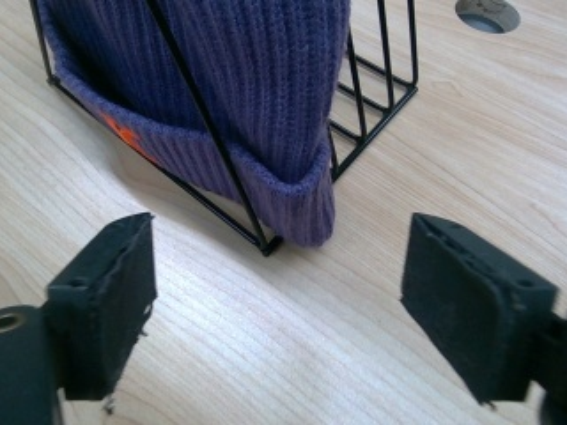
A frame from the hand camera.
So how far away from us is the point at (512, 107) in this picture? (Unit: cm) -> The point at (512, 107) sits about 26.9 cm away.
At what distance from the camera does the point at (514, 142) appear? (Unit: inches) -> Estimated at 10.0 in.
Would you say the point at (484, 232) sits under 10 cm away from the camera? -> No
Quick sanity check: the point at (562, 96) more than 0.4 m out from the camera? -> No
